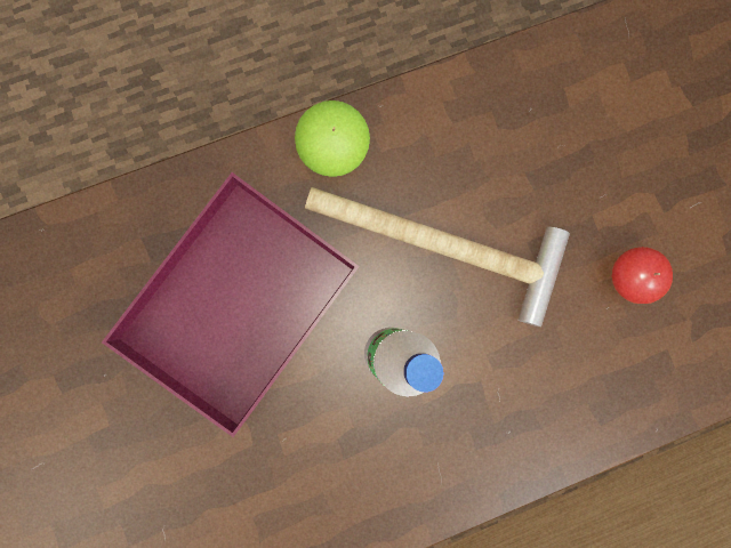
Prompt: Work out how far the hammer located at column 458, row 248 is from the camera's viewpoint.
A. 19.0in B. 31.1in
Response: B

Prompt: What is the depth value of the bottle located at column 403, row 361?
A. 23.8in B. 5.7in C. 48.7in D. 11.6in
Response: A

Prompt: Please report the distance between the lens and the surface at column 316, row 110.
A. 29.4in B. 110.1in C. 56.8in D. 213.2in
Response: A

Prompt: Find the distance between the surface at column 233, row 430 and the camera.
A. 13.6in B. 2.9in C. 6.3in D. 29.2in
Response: D

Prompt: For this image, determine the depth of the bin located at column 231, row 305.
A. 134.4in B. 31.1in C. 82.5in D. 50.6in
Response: B

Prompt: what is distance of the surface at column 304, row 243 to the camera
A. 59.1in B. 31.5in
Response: B

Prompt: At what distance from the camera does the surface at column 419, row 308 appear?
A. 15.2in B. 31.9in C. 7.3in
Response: B

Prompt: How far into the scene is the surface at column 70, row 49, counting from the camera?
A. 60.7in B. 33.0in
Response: A

